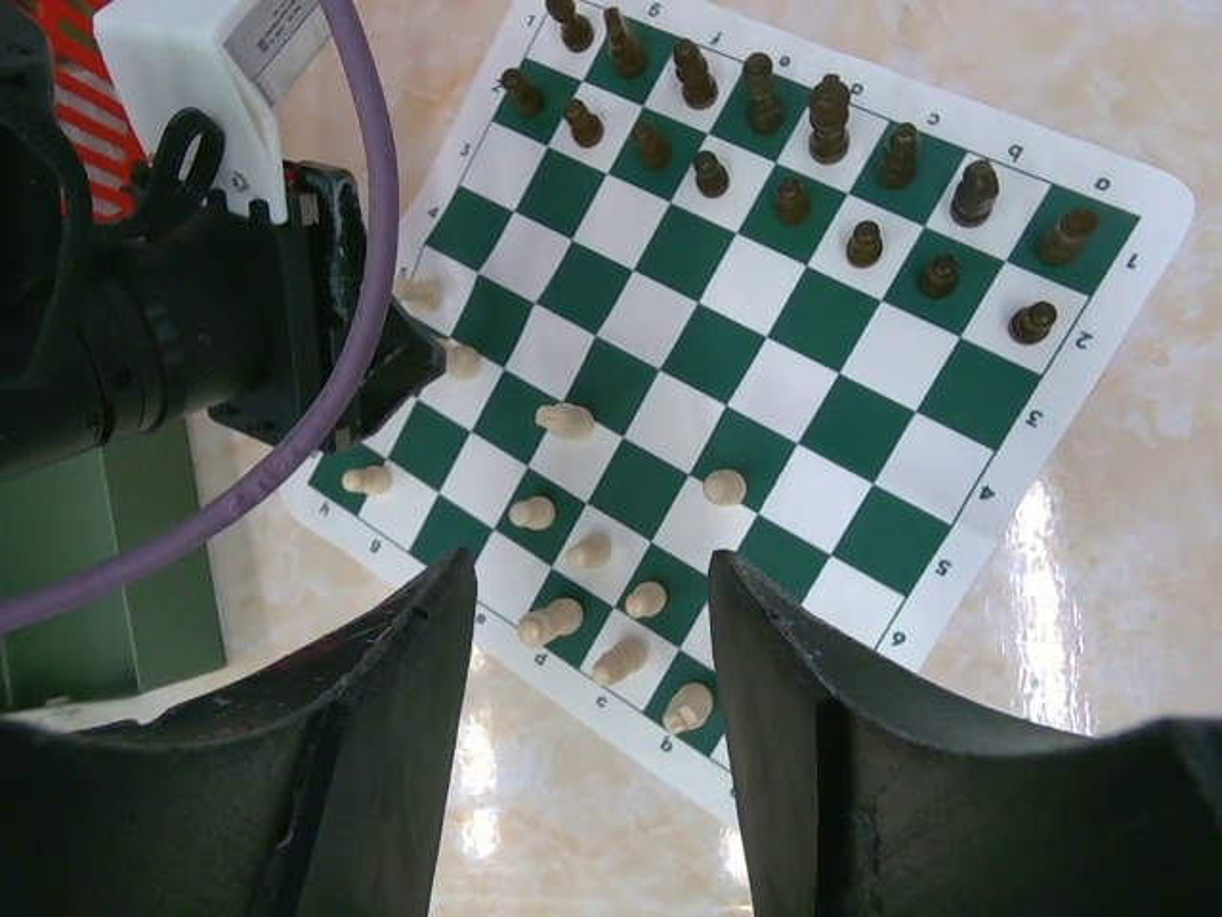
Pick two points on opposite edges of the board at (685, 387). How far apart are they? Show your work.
Real span ≈ 33.4 cm
Edge pixels: (514, 669), (880, 69)
Apparent span = √((880 − 514)² + (669 − 69)²) = 703 px
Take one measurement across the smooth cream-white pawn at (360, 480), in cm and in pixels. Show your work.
Real span ≈ 2.7 cm
Edge pixels: (342, 480), (392, 480)
Apparent span = 392 − 342 = 50 px
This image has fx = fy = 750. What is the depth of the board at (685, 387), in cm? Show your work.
Distance = focal length × real span / apparent span = 750 × 33.4 / 703 = 35.6 cm
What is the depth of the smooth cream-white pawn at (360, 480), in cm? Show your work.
Distance = focal length × real span / apparent span = 750 × 2.7 / 50 = 40.5 cm
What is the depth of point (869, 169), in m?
0.337
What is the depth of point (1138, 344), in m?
0.304
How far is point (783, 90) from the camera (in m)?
0.350
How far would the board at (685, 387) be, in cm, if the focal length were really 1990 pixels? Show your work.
Distance = focal length × real span / apparent span = 1990 × 33.4 / 703 = 94.5 cm
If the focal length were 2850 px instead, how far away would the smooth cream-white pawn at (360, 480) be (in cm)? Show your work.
Distance = focal length × real span / apparent span = 2850 × 2.7 / 50 = 153.9 cm
